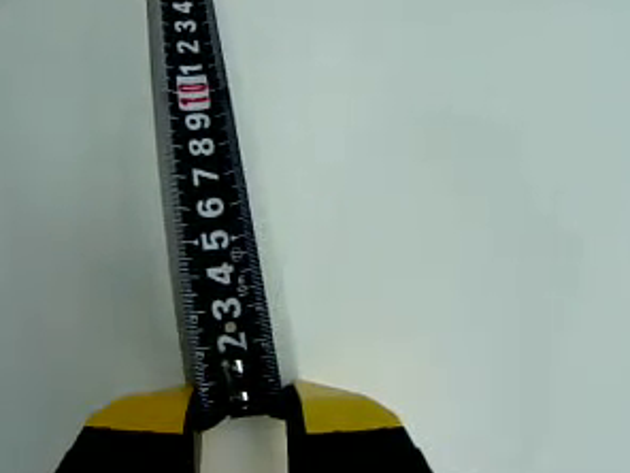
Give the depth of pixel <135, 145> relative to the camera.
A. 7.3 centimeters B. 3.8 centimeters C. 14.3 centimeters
C.
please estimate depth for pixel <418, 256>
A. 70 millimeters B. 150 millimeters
B.
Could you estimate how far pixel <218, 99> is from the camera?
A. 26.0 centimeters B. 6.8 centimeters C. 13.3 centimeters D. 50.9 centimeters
C.
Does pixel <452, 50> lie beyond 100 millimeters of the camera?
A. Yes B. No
A.
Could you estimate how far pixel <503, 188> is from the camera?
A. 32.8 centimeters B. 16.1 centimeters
B.
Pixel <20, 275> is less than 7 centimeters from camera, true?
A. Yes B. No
B.
